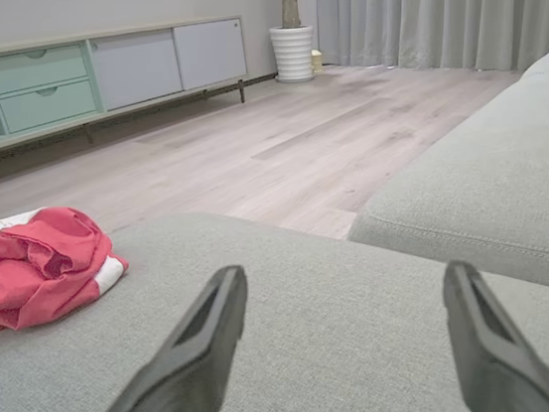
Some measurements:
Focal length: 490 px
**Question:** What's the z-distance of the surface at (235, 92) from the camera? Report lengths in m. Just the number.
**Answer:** 3.51

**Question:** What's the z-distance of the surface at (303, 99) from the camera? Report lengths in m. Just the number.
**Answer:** 3.13

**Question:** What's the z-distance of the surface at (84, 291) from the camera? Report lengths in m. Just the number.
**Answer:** 0.47

